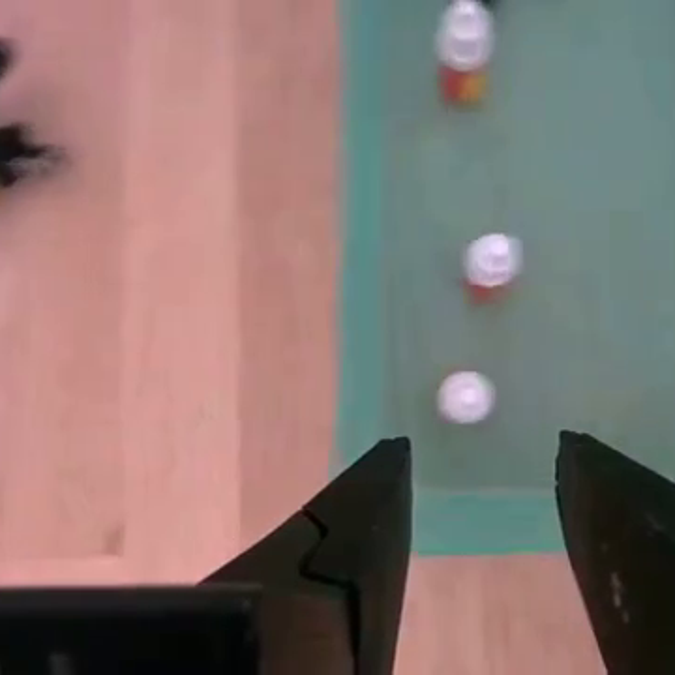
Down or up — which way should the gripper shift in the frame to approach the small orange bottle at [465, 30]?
up
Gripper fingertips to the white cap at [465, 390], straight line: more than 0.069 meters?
yes
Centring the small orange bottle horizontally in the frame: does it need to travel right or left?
left
